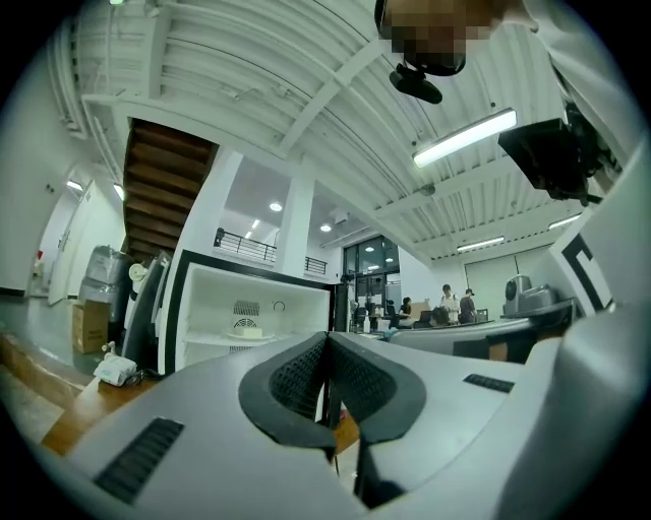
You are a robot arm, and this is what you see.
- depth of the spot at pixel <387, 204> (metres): 2.79
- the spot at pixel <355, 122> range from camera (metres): 1.44
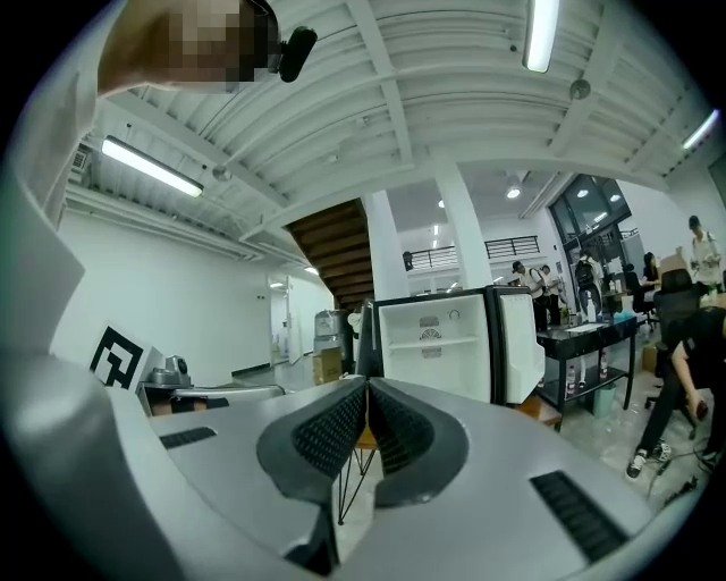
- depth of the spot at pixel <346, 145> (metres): 1.66
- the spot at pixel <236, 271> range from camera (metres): 3.44
